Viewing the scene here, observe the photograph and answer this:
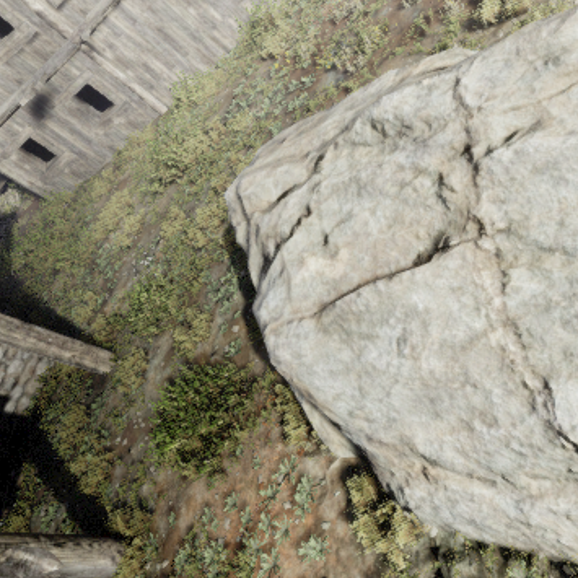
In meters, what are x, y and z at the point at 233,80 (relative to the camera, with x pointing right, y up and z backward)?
(-1.26, 4.89, -11.79)

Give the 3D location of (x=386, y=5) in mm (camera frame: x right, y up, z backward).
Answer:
(1825, 5254, -9021)

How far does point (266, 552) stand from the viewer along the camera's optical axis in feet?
19.5

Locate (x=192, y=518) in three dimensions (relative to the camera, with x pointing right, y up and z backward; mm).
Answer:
(-1146, -2783, -6885)

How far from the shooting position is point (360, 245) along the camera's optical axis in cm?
459

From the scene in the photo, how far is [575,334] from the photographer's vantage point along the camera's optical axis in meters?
3.39

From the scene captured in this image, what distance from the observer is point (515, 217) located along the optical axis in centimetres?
359

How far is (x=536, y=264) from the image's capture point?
3551mm

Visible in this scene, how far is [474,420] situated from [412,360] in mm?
626

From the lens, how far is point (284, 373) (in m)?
5.01

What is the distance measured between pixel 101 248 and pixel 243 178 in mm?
7484

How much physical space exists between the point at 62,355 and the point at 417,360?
6.95 metres

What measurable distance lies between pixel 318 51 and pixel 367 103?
5615 millimetres

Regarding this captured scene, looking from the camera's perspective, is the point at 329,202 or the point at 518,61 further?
the point at 329,202

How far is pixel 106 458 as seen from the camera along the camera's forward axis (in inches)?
331

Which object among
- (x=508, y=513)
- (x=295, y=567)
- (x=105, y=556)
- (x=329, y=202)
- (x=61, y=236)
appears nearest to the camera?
(x=508, y=513)

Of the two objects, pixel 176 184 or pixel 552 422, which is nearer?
pixel 552 422

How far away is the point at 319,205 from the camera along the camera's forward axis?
4884 mm

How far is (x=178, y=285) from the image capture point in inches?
359

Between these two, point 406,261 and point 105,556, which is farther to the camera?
point 105,556

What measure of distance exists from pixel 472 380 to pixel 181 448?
4576mm

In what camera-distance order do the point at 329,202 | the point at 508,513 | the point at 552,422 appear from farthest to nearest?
1. the point at 329,202
2. the point at 508,513
3. the point at 552,422

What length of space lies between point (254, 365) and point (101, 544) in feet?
9.27
